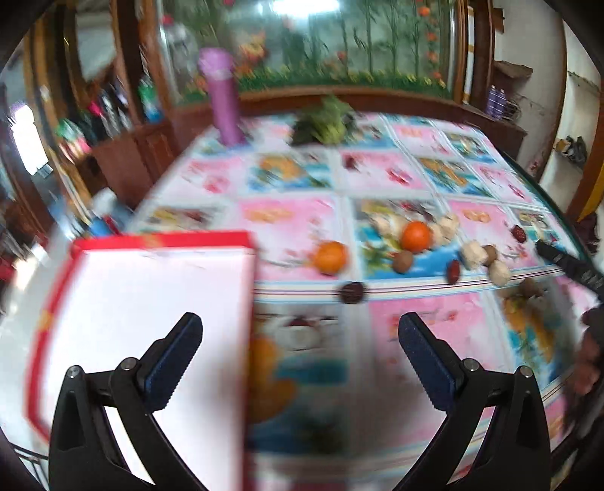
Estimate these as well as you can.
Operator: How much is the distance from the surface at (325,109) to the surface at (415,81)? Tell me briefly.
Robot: Close to 116.3 centimeters.
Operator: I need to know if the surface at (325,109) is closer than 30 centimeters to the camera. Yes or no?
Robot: no
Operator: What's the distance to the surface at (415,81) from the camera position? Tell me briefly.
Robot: Depth: 98.2 centimeters.
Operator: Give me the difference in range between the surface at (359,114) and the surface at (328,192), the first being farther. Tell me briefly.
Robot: About 21.5 centimeters further away.
